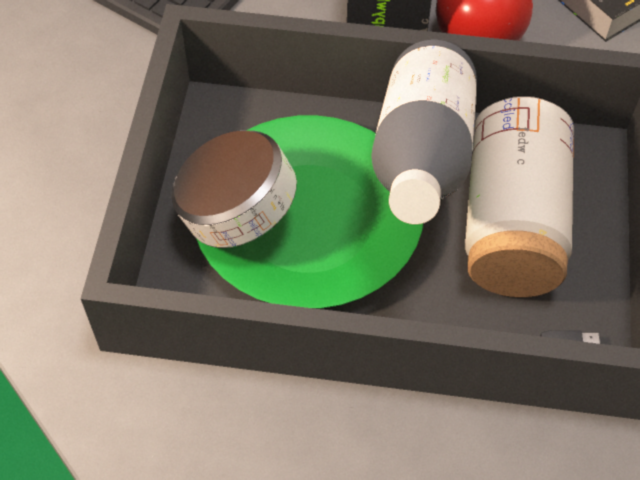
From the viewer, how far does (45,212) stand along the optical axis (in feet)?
2.661

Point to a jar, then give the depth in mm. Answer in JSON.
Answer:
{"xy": [520, 197], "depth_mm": 729}

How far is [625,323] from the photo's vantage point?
0.760m

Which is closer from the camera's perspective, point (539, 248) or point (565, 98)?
point (539, 248)

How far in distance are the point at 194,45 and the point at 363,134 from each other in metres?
0.149

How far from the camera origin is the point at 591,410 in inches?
28.43

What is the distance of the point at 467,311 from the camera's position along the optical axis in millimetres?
764

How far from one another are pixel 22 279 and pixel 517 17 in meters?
0.429

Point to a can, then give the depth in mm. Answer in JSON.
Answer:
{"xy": [234, 188], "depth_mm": 733}

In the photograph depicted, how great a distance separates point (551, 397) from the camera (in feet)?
2.341

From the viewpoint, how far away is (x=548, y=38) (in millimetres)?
907

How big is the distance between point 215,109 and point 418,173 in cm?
27.1

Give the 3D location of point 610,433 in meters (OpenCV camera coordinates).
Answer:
(0.194, 0.129, 0.719)

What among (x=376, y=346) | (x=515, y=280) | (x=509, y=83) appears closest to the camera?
(x=376, y=346)

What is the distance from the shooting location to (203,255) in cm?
78.8

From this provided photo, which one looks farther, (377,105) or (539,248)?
(377,105)

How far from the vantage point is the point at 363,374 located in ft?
2.373

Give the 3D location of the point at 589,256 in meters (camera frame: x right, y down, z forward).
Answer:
(0.198, 0.012, 0.789)

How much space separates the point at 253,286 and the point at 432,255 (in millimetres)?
135
